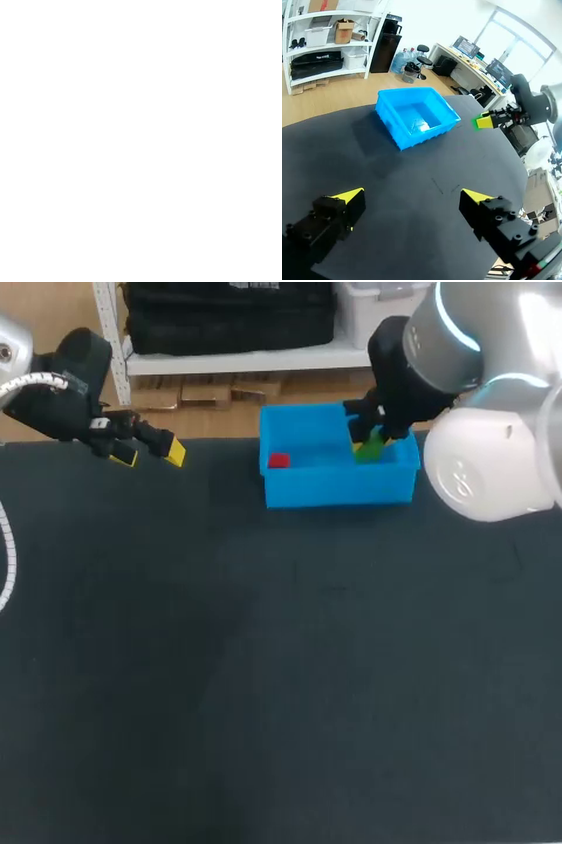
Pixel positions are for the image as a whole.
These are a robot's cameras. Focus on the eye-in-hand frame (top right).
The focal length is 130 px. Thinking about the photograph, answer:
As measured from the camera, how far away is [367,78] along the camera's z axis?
1.618m

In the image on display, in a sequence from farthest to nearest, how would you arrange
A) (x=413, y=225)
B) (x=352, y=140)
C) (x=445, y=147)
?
(x=445, y=147)
(x=352, y=140)
(x=413, y=225)

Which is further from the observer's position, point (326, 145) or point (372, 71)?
point (372, 71)

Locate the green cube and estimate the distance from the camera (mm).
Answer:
[480,122], 264 mm

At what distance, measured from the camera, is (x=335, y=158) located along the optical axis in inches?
9.67

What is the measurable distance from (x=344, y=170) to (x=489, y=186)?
457 millimetres

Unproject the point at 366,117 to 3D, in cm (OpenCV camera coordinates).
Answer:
(-15.9, -6.6, 35.1)

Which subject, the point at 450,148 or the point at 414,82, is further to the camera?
the point at 414,82

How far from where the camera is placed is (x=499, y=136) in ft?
2.285

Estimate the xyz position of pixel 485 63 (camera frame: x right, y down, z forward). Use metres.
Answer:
(1.681, -1.978, 2.729)

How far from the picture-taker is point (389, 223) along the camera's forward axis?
0.218 meters

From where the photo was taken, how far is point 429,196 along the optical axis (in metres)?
0.295

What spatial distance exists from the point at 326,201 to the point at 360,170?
221 millimetres

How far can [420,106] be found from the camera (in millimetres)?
478

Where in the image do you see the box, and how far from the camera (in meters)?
(431, 132), 0.343 meters

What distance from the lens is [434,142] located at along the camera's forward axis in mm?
410

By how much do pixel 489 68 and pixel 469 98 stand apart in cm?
225.4

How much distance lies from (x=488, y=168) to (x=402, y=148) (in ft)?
1.158

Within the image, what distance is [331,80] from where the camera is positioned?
1299 mm
